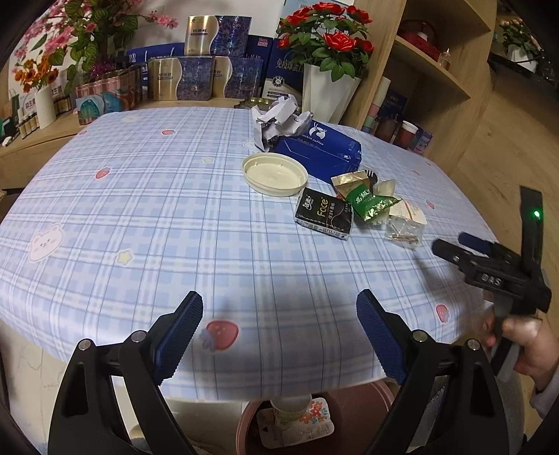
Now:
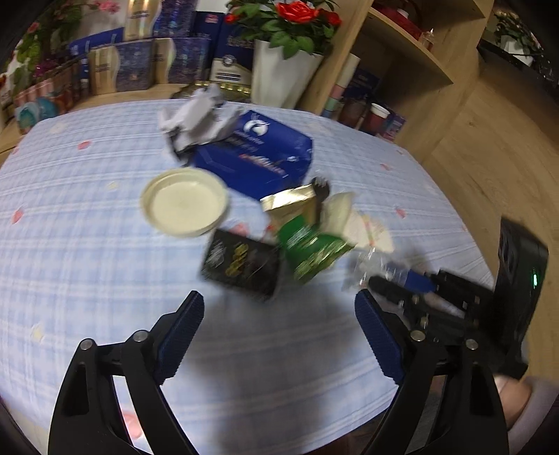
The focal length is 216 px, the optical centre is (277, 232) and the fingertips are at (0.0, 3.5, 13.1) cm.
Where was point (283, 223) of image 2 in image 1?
[349, 191]
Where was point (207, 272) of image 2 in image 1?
[300, 214]
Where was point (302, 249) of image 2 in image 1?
[366, 202]
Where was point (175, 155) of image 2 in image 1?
[262, 144]
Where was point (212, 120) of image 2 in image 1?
[293, 120]
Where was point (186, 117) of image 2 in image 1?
[278, 113]
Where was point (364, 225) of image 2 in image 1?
[404, 204]
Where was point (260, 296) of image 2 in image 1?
[339, 234]
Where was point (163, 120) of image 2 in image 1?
[258, 115]
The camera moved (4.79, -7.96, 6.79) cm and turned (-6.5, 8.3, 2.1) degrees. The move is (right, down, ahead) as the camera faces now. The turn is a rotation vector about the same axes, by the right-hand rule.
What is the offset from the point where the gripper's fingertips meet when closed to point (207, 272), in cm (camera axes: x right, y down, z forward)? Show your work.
Match in image 1: (300, 214)
Lens distortion: small
Corrected for the turn = (300, 214) rotated by (6.5, -8.3, -2.1) degrees = (268, 189)
Parallax in y = 189 - 272 = -83 px
Pixels from centre = 189 - 232 = -43 px
Depth = (focal length * move down - pixels from centre * move ahead) / parallax = (216 * (-7.96) - (-43) * 6.79) / (-83) = (-1719.36 - (-291.97)) / (-83) = -1427.39 / (-83) = 17.2 cm
Right of the camera ~ -5.9 cm
Down from the camera ~ 3.3 cm
Offset = (right, down, depth) - fingertips = (-5.9, 3.3, 17.2) - (0.0, 3.5, 13.1) = (-5.9, -0.2, 4.1) cm
Between the fingers? no
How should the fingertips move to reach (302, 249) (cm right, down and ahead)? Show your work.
Match in image 1: (366, 202)
Lens distortion: small
Corrected for the turn = (366, 202) rotated by (6.5, -8.3, -2.1) degrees = (331, 176)
Parallax in y = 176 - 249 = -73 px
Pixels from centre = 176 - 232 = -56 px
Depth = (focal length * move down - pixels from centre * move ahead) / parallax = (216 * (-7.96) - (-56) * 6.79) / (-73) = (-1719.36 - (-380.24)) / (-73) = -1339.12 / (-73) = 18.3 cm
Right of the camera = (x - centre x) * depth / focal length = (302 - 277) * 18.3 / 216 = 2.1 cm
Down from the camera = (y - centre y) * depth / focal length = (249 - 232) * 18.3 / 216 = 1.4 cm
Offset = (right, down, depth) - fingertips = (2.1, 1.4, 18.3) - (0.0, 3.5, 13.1) = (2.1, -2.1, 5.2) cm
Between the fingers? no
